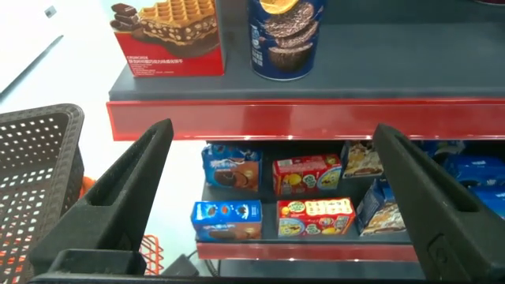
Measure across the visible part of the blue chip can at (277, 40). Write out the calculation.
Physical size ≈ 6.1 cm
Opposite edges: (251, 40), (317, 40)
Size in pixels = 317 − 251 = 66 px
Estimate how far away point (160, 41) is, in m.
0.24
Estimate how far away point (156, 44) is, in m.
0.24
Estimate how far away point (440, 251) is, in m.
0.08
